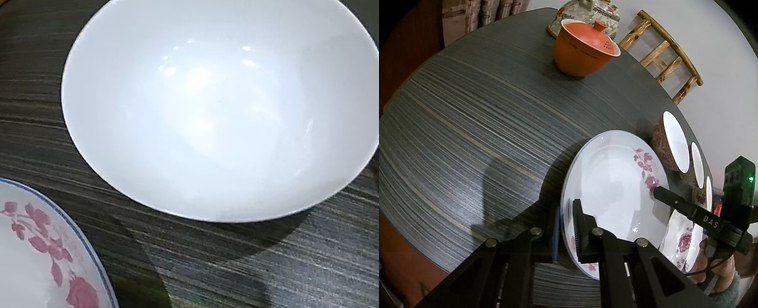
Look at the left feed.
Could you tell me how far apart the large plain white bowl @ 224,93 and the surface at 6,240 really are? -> It's about 11.7 cm.
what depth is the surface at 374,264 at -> Around 12.3 cm.
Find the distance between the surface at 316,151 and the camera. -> The camera is 12.5 cm from the surface at 316,151.
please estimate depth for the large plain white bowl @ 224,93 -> 15.0 cm from the camera.
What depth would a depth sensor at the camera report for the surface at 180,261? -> It's about 13.4 cm away.
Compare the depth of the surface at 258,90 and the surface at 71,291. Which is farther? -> The surface at 258,90 is farther.
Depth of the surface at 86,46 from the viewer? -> Maybe 13.0 cm.
